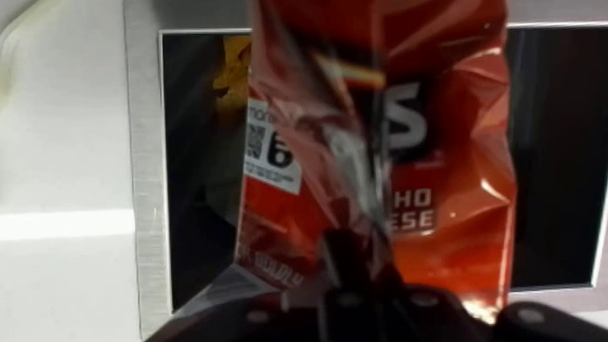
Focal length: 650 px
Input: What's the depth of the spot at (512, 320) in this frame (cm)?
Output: 12.5 centimetres
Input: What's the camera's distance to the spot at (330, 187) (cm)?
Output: 15.4 centimetres
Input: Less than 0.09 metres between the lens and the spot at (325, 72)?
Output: Nope
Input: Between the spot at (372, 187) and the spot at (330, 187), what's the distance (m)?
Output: 0.012 metres
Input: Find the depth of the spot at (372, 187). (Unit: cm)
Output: 14.5 centimetres
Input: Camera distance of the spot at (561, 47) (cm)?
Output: 36.7 centimetres
